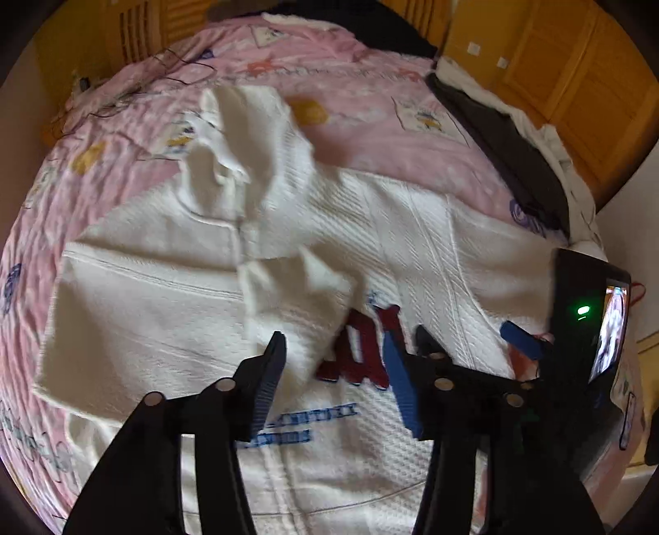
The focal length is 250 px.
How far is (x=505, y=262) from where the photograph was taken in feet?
1.061

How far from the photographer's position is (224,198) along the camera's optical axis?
0.308 meters

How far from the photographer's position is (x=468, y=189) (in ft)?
1.315

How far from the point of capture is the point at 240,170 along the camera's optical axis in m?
0.313

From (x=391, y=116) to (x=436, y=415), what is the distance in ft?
1.941

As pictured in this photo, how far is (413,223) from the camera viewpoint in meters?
0.328

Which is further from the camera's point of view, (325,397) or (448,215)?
(448,215)

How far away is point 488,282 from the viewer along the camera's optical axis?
29.3 cm

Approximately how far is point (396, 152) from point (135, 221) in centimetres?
44.6

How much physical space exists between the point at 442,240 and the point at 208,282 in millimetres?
298

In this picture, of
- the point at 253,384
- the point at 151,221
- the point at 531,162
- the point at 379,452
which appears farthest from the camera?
the point at 531,162

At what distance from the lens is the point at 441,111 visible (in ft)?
1.838

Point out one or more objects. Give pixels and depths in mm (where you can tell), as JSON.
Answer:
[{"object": "white waffle-knit sweatshirt", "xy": [412, 231], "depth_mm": 322}, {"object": "pink patterned bedsheet", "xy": [371, 136], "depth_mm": 432}, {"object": "dark red block letters", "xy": [363, 350], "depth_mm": 244}, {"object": "small lit screen", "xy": [610, 325]}]

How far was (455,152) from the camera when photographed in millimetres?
458

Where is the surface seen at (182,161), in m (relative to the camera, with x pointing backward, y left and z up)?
(-0.293, 0.212, 0.156)

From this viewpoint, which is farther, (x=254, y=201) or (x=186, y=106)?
(x=186, y=106)

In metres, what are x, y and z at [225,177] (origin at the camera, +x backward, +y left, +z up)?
(-0.314, 0.146, 0.130)

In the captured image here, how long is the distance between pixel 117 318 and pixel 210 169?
0.237 meters
